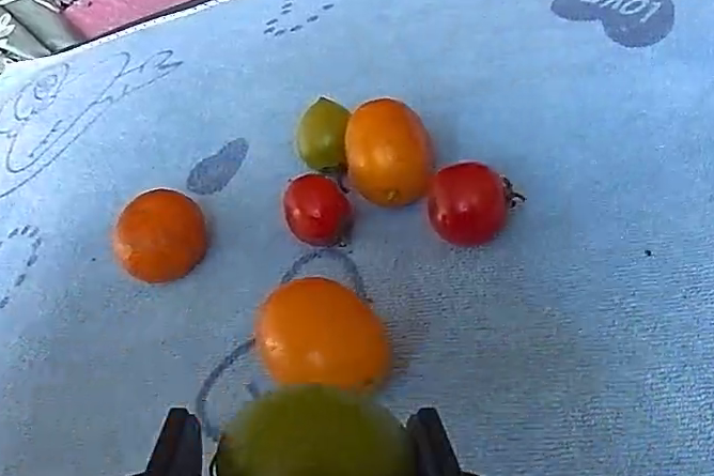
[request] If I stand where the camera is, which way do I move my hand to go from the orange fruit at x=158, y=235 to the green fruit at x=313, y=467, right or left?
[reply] right
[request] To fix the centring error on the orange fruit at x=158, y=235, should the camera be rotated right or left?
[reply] left
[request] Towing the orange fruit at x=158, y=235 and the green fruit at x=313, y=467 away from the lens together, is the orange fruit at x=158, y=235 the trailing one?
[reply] no
